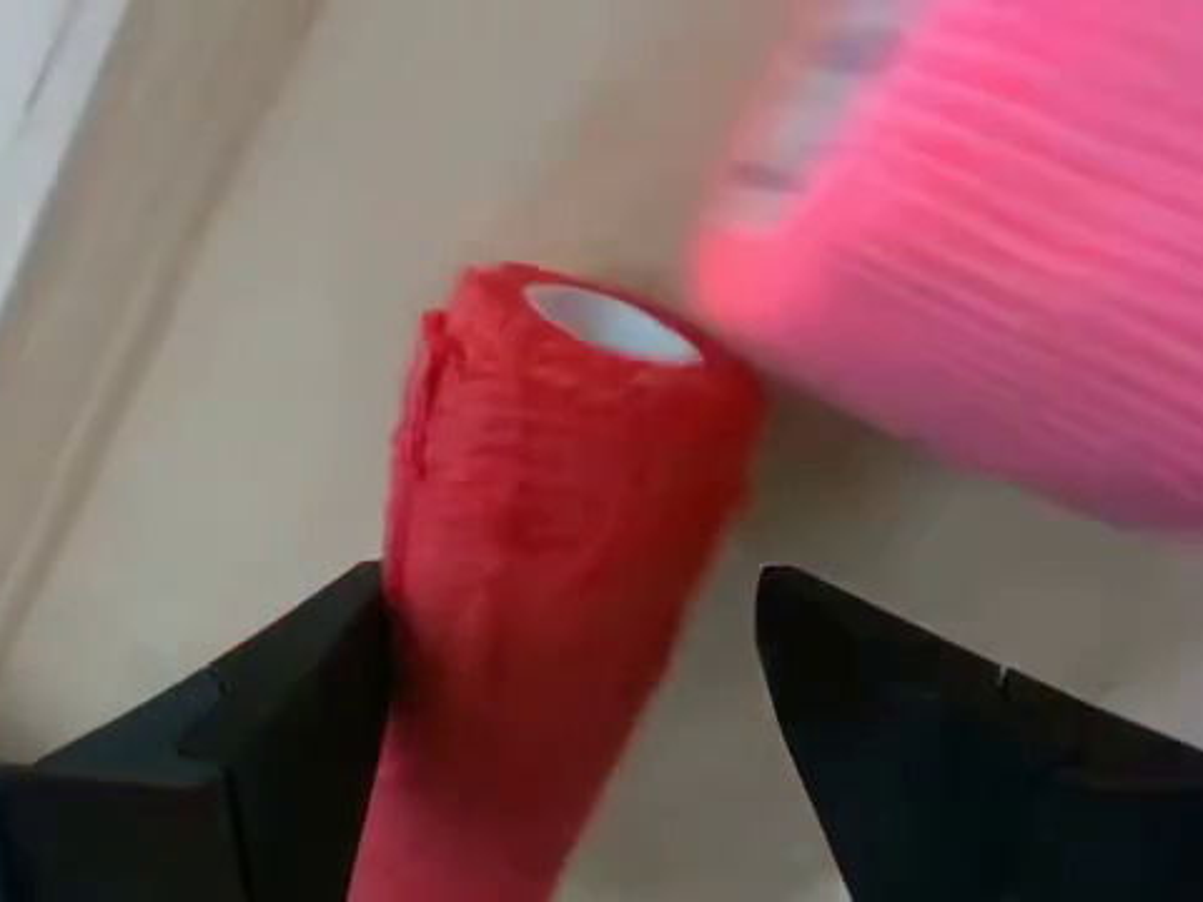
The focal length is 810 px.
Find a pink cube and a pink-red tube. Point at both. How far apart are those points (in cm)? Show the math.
Pink cube: at (1053, 251), depth ≈ 6.7 cm
Pink-red tube: at (550, 552), depth ≈ 8.9 cm
Offset in the image plane ≈ 4.9 cm
Depth offset = 8.9 - 6.7 = 2.2 cm
Straight-line distance = √(offset in the image plane² + depth offset²) = √(4.9² + 2.2²) = 5.4 cm
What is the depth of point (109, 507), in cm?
13.9
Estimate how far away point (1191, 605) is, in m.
0.117
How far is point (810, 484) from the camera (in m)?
0.120
